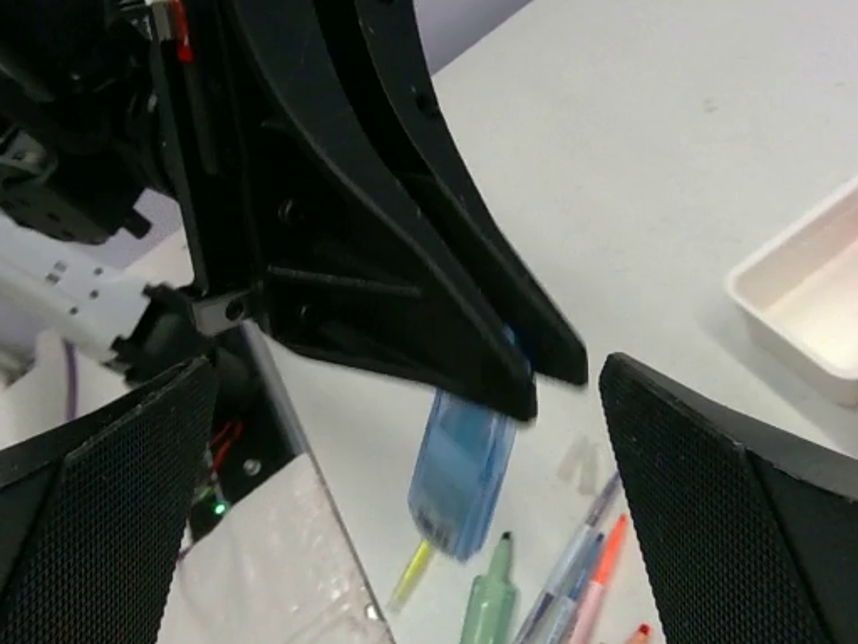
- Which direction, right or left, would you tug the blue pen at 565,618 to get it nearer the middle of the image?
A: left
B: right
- A: left
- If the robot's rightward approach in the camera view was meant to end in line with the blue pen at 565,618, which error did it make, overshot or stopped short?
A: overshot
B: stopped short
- B: stopped short
